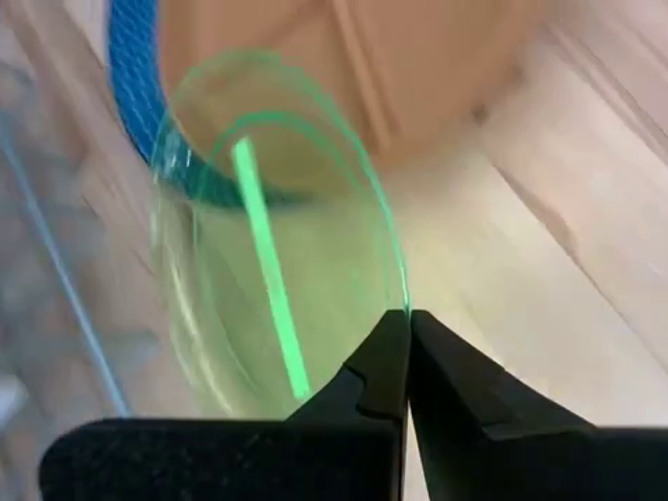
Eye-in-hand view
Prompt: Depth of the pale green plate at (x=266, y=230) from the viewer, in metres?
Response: 0.172 metres

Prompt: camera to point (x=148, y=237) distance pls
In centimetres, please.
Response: 27.8 centimetres

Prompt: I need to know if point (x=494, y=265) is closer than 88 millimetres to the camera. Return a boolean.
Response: false

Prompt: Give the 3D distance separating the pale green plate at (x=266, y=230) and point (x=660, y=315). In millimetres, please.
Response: 146 millimetres

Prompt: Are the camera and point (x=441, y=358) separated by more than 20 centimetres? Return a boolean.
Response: false

